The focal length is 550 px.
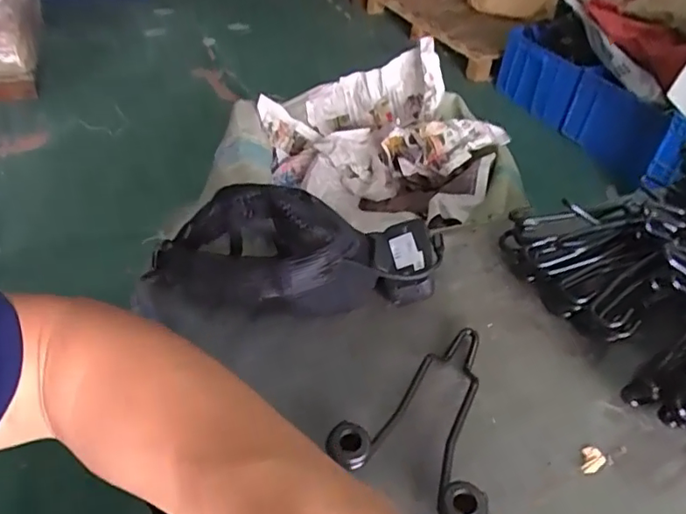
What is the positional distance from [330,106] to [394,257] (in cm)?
70.1

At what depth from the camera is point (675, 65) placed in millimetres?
2143

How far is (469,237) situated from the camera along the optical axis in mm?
674

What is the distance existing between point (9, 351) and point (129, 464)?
78mm

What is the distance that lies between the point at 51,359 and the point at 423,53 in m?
0.984

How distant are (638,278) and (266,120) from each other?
675mm

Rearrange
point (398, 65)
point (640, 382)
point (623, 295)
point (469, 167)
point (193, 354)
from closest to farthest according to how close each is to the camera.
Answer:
point (193, 354) < point (640, 382) < point (623, 295) < point (469, 167) < point (398, 65)

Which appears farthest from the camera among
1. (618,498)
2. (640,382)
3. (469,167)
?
(469,167)

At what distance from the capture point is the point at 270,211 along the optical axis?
56.7 centimetres

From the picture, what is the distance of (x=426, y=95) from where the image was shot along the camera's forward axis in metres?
1.105

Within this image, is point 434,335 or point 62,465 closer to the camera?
point 434,335

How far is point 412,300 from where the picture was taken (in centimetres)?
56.7

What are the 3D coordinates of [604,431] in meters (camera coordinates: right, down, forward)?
(0.223, 0.150, 0.488)

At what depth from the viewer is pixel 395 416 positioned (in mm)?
442

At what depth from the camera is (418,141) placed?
963 millimetres

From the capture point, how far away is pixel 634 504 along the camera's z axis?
44.2 centimetres

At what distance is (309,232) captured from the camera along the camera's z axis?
0.543 m

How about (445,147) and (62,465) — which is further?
(62,465)

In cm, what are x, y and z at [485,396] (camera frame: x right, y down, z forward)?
(12.3, 12.2, 48.9)

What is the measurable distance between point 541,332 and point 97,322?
44.1 cm

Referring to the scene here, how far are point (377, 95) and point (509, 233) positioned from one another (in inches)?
24.49

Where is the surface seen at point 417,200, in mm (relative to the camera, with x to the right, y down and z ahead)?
(133, -101, 993)

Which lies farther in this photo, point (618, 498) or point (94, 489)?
point (94, 489)
